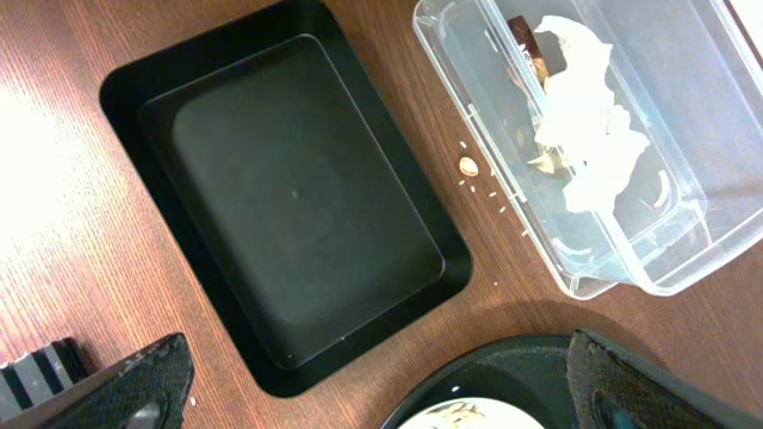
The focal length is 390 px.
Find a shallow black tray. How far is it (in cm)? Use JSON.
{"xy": [322, 243], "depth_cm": 33.0}
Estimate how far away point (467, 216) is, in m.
0.360
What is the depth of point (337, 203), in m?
0.336
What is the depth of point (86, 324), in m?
0.290
